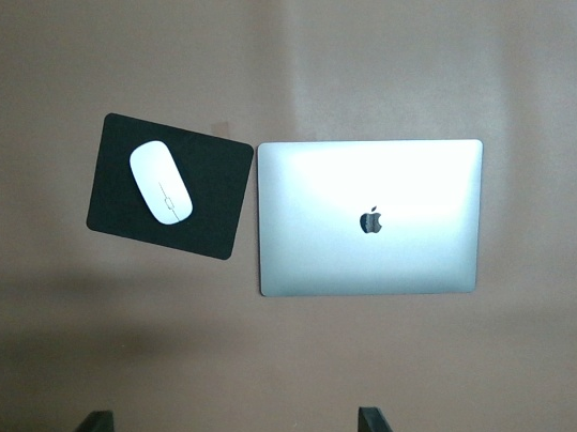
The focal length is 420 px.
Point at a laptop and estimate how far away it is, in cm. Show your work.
Location: (362, 216)
Edge pixels: (259, 219), (479, 216)
Apparent size = sqrt((479 - 259)^2 + (219 - 216)^2) = 220 px
Real size ≈ 30.2 cm
Depth = focal length * real size / apparent size = 420 * 30.2 / 220 = 57.7 cm
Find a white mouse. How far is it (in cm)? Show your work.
Location: (162, 187)
Edge pixels: (143, 144), (177, 221)
Apparent size = sqrt((177 - 143)^2 + (221 - 144)^2) = 84 px
Real size ≈ 11.2 cm
Depth = focal length * real size / apparent size = 420 * 11.2 / 84 = 56.0 cm
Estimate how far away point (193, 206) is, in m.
0.575
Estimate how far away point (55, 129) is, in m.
0.564
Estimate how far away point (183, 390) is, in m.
0.615
